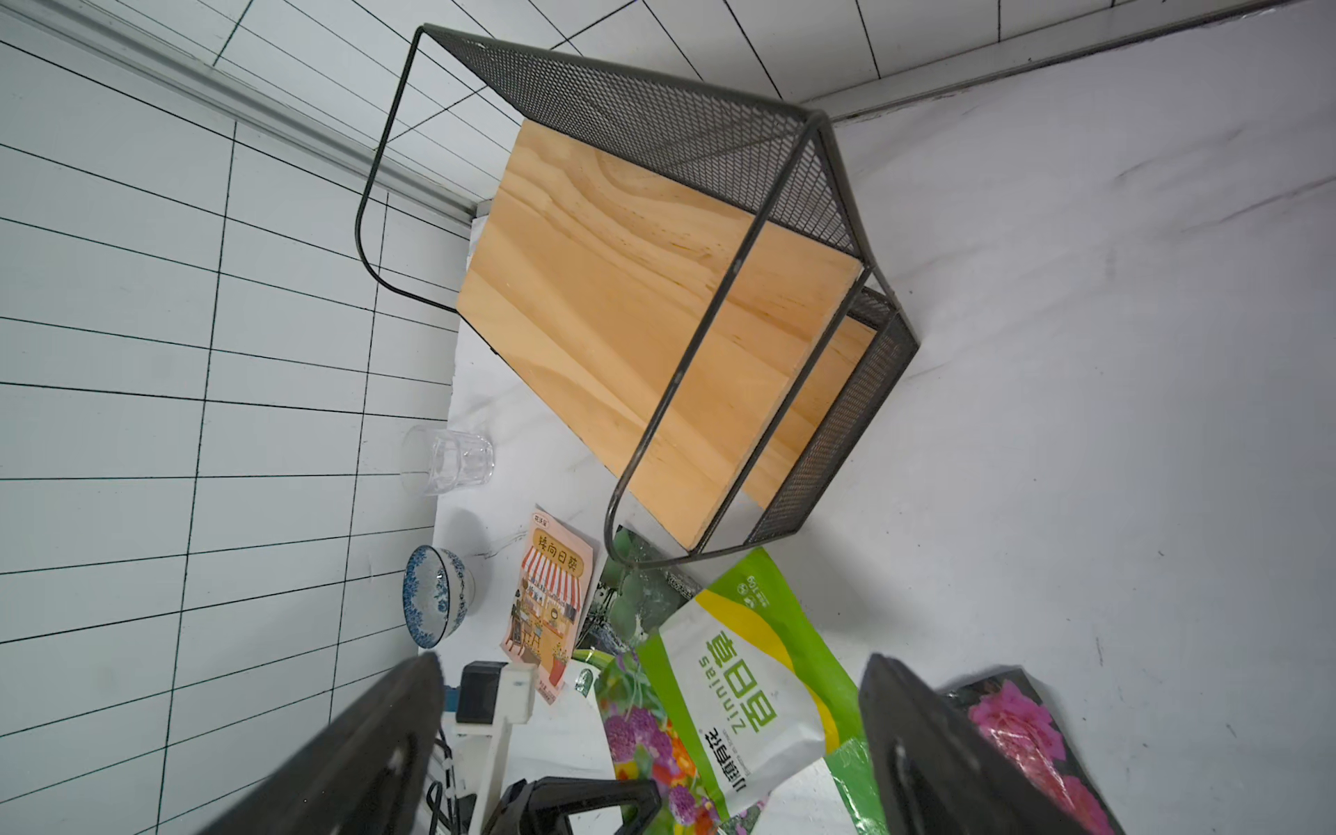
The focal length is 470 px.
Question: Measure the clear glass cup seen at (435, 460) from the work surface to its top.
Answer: 7cm

